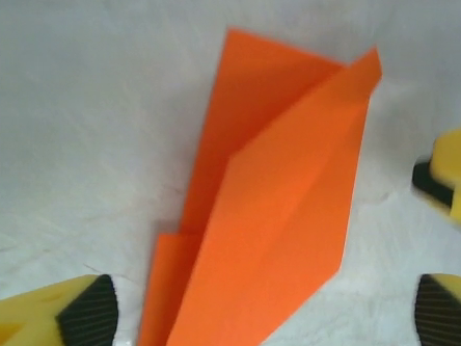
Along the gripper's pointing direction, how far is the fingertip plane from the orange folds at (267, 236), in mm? Around 83 mm forward.
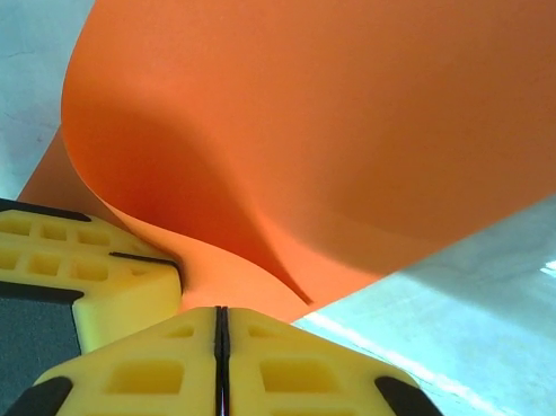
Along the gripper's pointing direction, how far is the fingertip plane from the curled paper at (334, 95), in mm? Around 20 mm forward.
